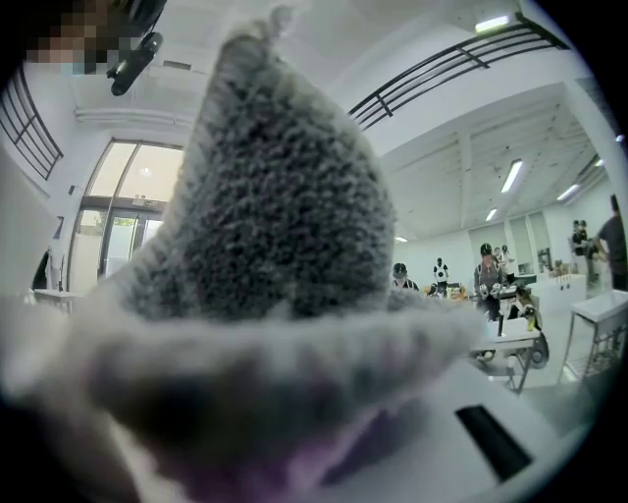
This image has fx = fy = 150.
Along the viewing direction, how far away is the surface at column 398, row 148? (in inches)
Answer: Looks like 45.9 inches.
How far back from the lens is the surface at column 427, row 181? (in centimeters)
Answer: Somewhere near 185.1 centimeters.
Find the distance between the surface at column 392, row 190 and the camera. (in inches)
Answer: Maybe 86.2 inches.
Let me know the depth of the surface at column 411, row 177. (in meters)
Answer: That's 1.839 meters.
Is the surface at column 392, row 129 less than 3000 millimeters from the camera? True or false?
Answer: true
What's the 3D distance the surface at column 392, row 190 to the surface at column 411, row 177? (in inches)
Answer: Just about 15.2 inches.
